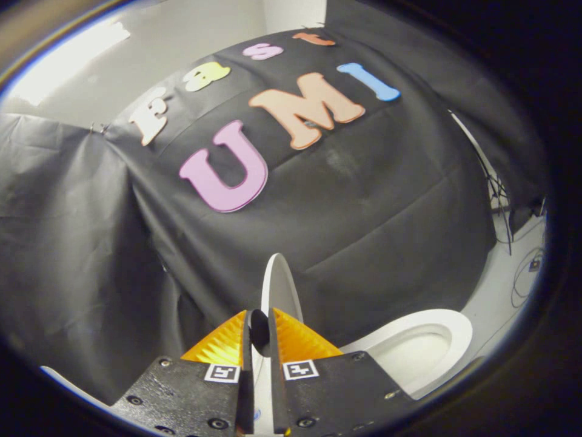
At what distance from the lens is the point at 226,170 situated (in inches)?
20.53

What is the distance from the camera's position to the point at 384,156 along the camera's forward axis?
1.590 feet

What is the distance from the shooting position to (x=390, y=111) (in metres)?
0.479

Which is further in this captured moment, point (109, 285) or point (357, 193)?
point (357, 193)

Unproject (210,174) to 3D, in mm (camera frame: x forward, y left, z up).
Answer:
(523, 231, 150)

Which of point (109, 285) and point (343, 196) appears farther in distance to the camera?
point (343, 196)

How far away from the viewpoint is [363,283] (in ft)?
1.615

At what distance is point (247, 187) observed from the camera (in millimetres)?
515

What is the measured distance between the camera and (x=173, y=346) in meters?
0.305

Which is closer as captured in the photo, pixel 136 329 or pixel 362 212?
pixel 136 329

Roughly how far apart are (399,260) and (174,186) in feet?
2.375

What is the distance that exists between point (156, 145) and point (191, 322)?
2.251 ft

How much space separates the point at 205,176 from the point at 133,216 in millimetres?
273

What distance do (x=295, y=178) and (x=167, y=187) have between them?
40.6 centimetres

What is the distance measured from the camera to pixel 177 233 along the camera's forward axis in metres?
0.515

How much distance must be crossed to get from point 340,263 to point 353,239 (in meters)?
0.079

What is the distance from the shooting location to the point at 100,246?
309 millimetres

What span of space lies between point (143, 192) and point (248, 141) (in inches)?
15.60

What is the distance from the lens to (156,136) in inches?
20.86

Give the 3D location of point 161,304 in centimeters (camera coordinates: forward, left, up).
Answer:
(37.9, 33.0, -26.3)

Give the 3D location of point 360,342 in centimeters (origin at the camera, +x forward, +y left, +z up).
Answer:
(44.5, -23.0, -42.2)
